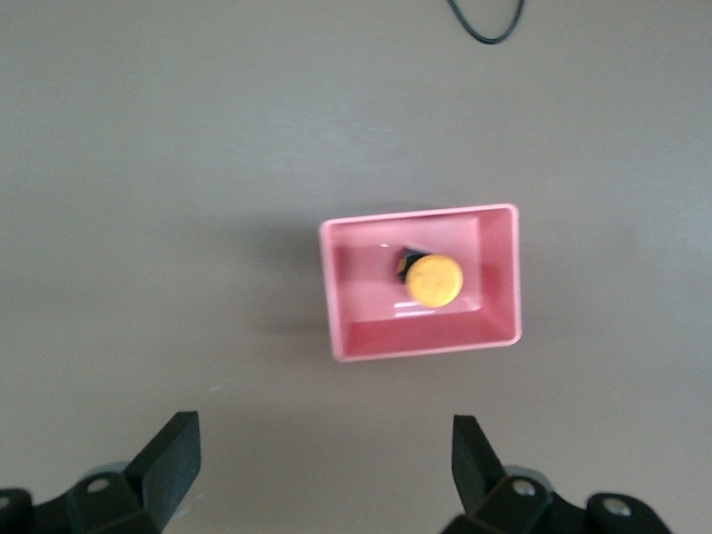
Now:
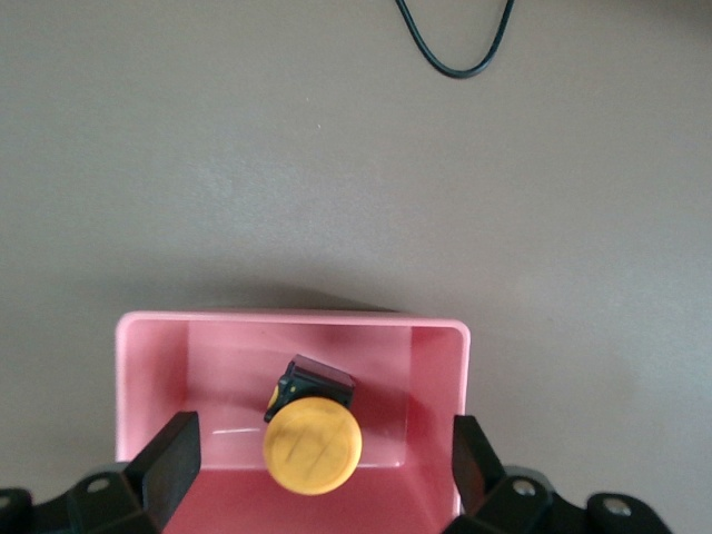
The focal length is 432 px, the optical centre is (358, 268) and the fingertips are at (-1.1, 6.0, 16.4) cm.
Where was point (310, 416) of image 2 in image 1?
[430, 263]
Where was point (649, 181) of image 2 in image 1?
[637, 97]
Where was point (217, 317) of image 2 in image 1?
[368, 218]
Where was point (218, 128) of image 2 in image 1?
[338, 105]
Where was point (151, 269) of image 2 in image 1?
[311, 202]
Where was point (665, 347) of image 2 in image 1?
[657, 214]
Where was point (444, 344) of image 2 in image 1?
[501, 221]
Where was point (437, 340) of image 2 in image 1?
[496, 220]
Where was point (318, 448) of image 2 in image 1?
[437, 280]
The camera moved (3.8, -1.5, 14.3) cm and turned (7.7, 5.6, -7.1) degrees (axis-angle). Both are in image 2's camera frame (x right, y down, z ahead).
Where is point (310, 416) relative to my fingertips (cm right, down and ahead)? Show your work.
Same point in image 1: (430, 263)
Lens distortion: small
Corrected for the turn = (430, 263) rotated by (-7.7, -5.6, 7.1) degrees = (384, 327)
Parallax in y = 327 - 416 = -89 px
Pixels from centre = 327 - 268 = 59 px
Depth = (focal length · move down - pixels from centre · move ahead) / parallax = (432 · (-1.5) - 59 · 14.3) / (-89) = (-648 - 843.7) / (-89) = -1491.7 / (-89) = 16.8 cm
Right of the camera = (x - centre x) · depth / focal length = (310 - 358) · 16.8 / 432 = -1.9 cm
Down from the camera = (y - centre y) · depth / focal length = (416 - 268) · 16.8 / 432 = 5.8 cm
From the fingertips = (right, down, depth) - fingertips = (-1.9, 5.8, 16.8) - (-1.1, 6.0, 16.4) = (-0.8, -0.2, 0.4) cm
Between the fingers? yes
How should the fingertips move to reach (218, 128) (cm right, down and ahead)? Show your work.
Same point in image 1: (338, 105)
Lens distortion: small
Corrected for the turn = (338, 105) rotated by (-7.7, -5.6, 7.1) degrees = (313, 164)
Parallax in x = 313 - 218 = 95 px
Pixels from centre = 313 - 358 = -45 px
Depth = (focal length · move right - pixels from centre · move ahead) / parallax = (432 · 3.8 - (-45) · 14.3) / 95 = (1641.6 - (-643.5)) / 95 = 2285.1 / 95 = 24.1 cm
Right of the camera = (x - centre x) · depth / focal length = (218 - 358) · 24.1 / 432 = -7.8 cm
Down from the camera = (y - centre y) · depth / focal length = (128 - 268) · 24.1 / 432 = -7.8 cm
From the fingertips = (right, down, depth) - fingertips = (-7.8, -7.8, 24.1) - (-1.1, 6.0, 16.4) = (-6.7, -13.8, 7.7) cm
Between the fingers? no
